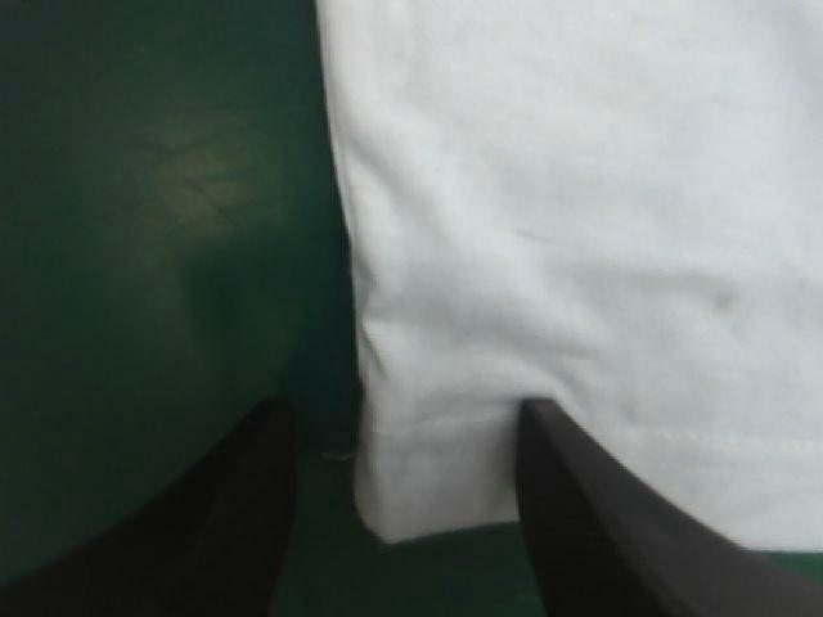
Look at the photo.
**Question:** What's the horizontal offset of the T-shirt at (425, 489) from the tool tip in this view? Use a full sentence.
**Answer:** The lateral offset of the T-shirt at (425, 489) from the gripper fingertips is 2 mm right.

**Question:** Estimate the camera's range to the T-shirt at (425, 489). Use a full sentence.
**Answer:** In this image, the depth of the T-shirt at (425, 489) is roughly 124 mm.

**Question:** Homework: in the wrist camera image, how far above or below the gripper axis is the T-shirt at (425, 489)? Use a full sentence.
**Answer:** According to the wrist camera, the T-shirt at (425, 489) sits relative to the claw's center line at 11 mm down.

